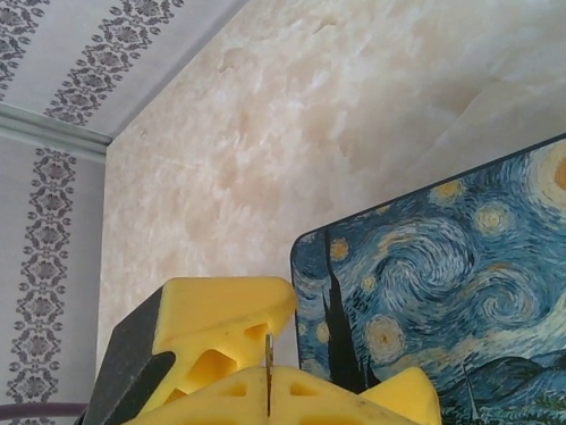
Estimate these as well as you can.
From this vantage point, how far off is the painted tin near 472,308? Roughly is fine.
=> 191 mm.
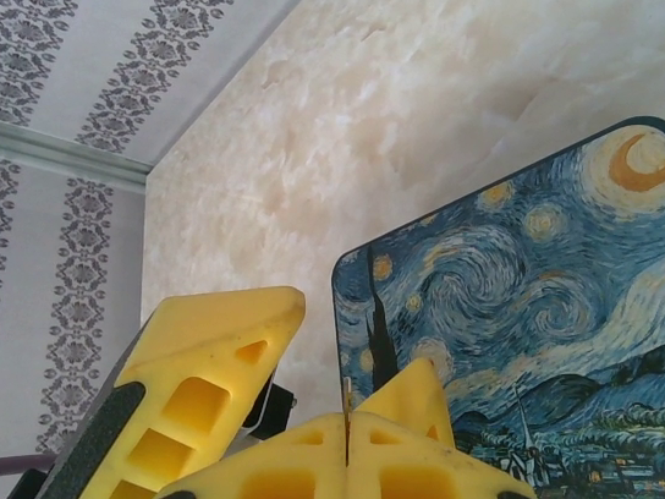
From this vantage point, how far off is the painted tin near 542,325? Roughly is fine.
=> 174 mm.
